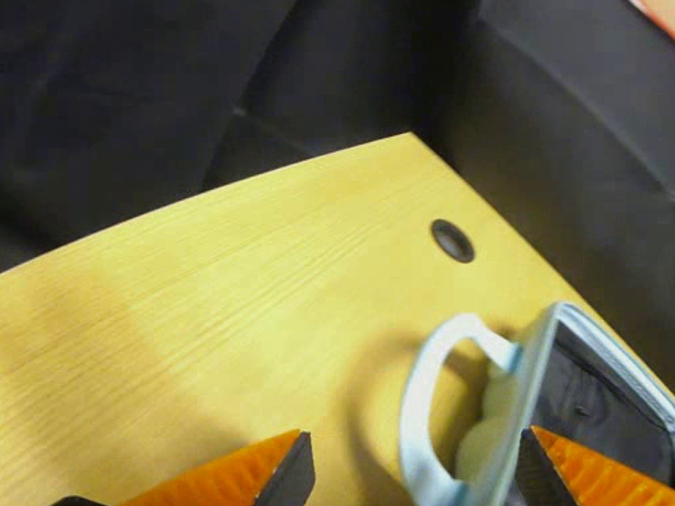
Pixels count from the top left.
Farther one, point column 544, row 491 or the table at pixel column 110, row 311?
Depth comparison of point column 544, row 491 and the table at pixel column 110, row 311: the farther is the table at pixel column 110, row 311.
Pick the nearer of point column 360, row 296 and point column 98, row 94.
Of point column 360, row 296 and point column 98, row 94, the shallower in depth is point column 360, row 296.
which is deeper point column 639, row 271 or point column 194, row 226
Comparing how far point column 639, row 271 and point column 194, row 226 are from the camera, the farther is point column 639, row 271.
